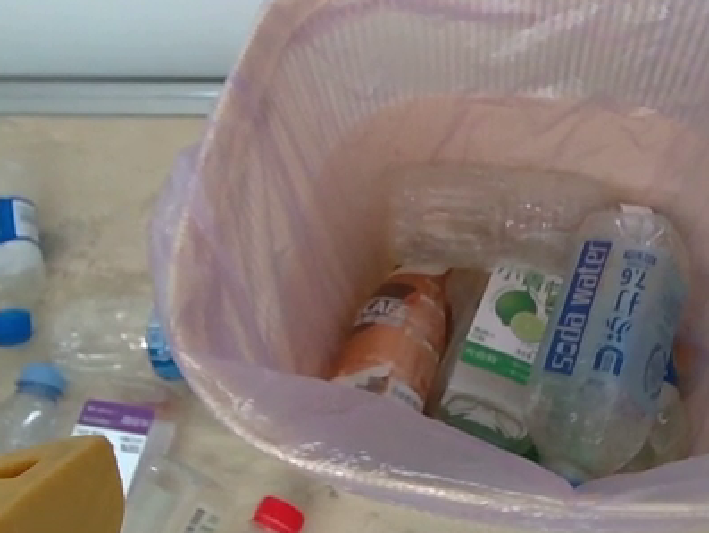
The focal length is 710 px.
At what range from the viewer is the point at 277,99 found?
318mm

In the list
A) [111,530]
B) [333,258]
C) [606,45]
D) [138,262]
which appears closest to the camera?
[111,530]

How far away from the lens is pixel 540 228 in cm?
44.6

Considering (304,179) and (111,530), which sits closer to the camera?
(111,530)

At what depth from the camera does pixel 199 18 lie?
27.87 inches

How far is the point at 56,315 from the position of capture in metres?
0.598

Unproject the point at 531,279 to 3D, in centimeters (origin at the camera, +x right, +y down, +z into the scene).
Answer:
(11.1, 0.8, 43.5)

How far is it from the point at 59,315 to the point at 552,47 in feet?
1.465

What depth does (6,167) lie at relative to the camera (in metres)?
0.628

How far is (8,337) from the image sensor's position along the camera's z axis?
1.853 ft

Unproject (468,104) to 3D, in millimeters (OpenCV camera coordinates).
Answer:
(67, -94, 400)

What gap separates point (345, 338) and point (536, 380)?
0.123 meters

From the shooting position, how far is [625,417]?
0.335m

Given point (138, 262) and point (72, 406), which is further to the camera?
point (138, 262)

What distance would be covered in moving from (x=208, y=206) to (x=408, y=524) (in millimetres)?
306

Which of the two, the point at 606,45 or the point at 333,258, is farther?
the point at 333,258

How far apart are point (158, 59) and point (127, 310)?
0.354m

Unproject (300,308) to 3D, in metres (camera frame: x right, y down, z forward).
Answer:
(-0.026, 0.021, 0.366)

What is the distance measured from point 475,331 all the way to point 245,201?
7.09 inches

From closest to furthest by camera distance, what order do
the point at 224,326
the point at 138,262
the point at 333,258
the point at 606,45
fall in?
the point at 224,326 < the point at 606,45 < the point at 333,258 < the point at 138,262

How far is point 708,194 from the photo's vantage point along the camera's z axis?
1.165 feet

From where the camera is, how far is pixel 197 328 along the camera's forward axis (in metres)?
0.240

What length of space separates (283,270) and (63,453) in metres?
0.248
